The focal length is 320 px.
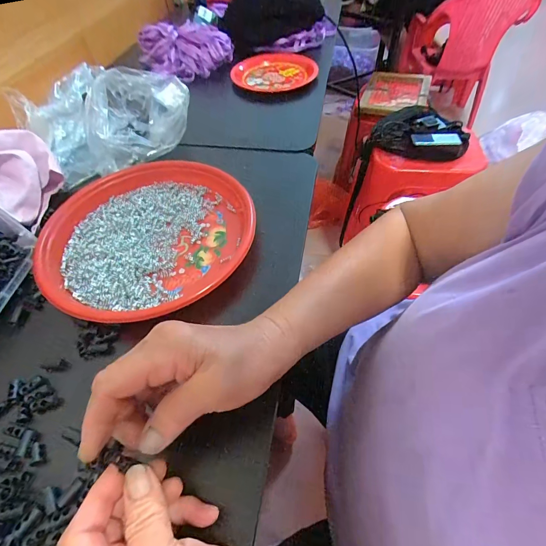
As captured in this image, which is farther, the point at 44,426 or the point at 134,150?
the point at 134,150

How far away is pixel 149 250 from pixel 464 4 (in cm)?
189.7

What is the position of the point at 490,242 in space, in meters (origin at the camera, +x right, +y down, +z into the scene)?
(0.224, -0.031, 0.327)

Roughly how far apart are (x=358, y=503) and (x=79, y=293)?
0.337 meters

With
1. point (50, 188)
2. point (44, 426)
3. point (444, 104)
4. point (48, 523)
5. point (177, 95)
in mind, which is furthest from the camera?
point (444, 104)

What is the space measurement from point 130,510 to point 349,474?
0.226 meters

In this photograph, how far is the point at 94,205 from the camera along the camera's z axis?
1.361 feet

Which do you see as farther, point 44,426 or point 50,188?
point 50,188

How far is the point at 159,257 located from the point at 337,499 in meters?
0.333

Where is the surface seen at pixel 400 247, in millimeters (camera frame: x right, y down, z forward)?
(127, -26, 317)

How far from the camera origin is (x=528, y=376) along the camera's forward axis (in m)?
0.165

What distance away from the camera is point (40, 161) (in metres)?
0.412

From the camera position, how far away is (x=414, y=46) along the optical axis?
1.589m

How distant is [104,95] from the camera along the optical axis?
428 mm

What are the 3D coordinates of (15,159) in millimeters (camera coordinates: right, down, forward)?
(-316, -140, 390)

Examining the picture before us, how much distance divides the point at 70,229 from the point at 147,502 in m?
0.329

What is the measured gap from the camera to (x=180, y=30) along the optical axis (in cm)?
64.9

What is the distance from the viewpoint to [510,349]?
0.565 feet

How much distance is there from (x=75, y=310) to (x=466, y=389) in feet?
1.061

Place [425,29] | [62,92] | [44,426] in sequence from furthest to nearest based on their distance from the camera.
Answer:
[425,29] → [62,92] → [44,426]

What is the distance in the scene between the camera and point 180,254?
36.7 cm

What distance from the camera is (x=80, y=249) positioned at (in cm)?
36.7

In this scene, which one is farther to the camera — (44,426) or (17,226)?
(17,226)
